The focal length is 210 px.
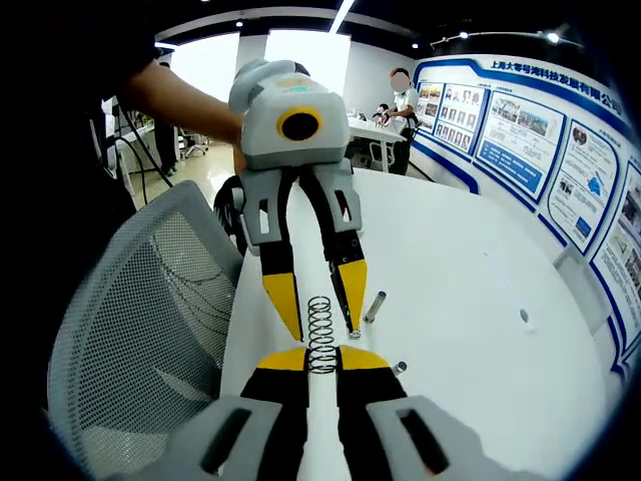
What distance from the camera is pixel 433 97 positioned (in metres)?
2.75

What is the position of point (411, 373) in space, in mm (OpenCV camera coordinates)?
(114, 165, 225)

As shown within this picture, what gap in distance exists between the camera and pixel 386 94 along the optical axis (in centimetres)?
346.0

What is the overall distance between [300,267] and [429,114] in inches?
162.73

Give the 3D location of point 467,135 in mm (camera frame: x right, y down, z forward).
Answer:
(2018, -1579, 2175)

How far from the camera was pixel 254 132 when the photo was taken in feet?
0.37

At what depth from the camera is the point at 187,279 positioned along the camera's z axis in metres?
0.24

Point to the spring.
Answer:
(321,336)

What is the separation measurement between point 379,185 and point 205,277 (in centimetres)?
59.5

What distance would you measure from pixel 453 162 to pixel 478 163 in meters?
0.56

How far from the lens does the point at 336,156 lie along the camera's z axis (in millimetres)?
151

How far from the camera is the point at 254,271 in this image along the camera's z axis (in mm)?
329

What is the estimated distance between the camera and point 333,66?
10.064ft

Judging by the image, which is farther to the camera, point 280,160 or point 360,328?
point 360,328

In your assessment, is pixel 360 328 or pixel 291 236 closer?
pixel 360 328

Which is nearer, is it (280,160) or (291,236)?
(280,160)

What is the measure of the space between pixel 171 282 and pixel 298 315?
194mm

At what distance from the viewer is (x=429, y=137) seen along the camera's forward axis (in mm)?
3123
